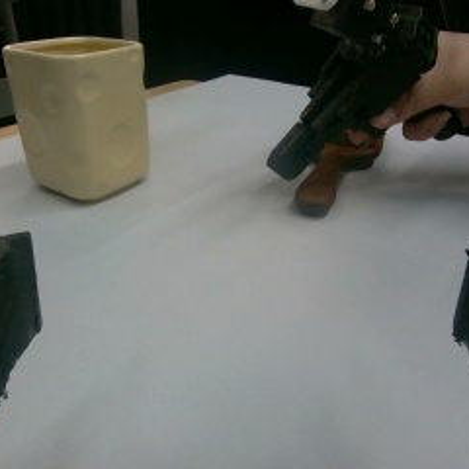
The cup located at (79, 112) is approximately 9.7 cm in width.
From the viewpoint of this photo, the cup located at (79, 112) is 29.2 cm away.
